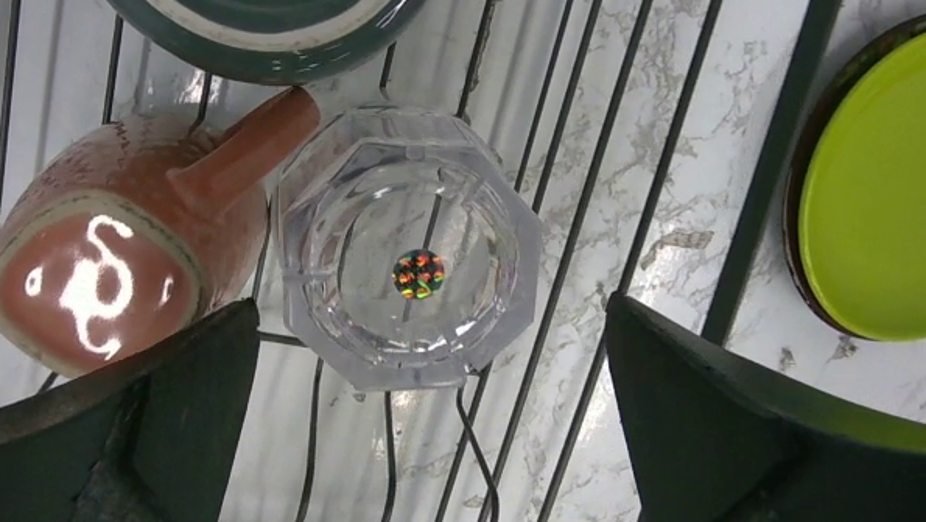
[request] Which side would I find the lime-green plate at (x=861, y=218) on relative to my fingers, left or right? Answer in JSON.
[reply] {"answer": "right"}
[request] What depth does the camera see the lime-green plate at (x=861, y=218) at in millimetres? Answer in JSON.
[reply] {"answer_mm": 295}
